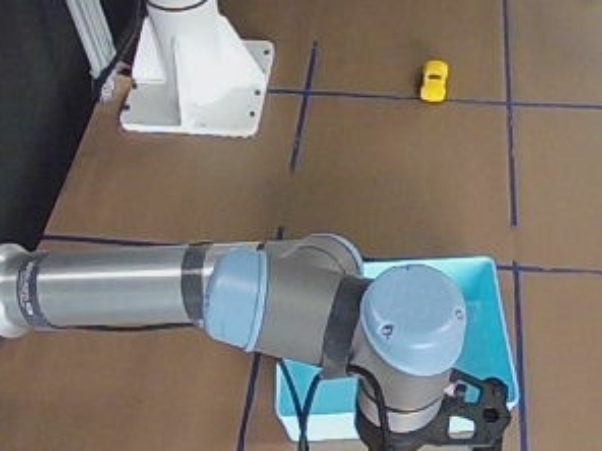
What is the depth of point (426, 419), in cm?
62.6
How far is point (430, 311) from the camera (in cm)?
52.3
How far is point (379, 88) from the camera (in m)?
1.49
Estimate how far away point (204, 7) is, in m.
1.30
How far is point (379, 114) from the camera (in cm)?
144.9
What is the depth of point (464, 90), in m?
1.49
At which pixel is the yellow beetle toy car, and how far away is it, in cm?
(436, 72), 146.4 cm
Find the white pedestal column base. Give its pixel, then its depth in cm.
(192, 68), 137.1 cm
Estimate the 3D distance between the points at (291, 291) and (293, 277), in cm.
1.2
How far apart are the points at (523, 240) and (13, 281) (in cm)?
81.6
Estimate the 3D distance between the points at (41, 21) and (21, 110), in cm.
17.9
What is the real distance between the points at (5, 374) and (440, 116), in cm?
87.5
